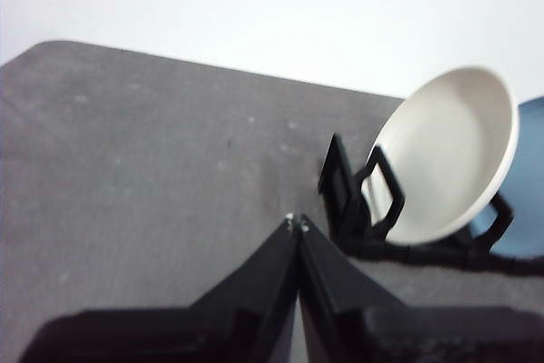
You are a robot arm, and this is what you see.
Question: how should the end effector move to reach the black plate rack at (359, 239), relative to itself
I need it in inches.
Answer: right: 2.5, down: 6.6, forward: 9.7

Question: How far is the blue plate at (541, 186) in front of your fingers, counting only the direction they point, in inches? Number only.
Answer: 11.9

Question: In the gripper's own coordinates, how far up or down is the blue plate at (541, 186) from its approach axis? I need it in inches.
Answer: down: 5.2

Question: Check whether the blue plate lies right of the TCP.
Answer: Yep.

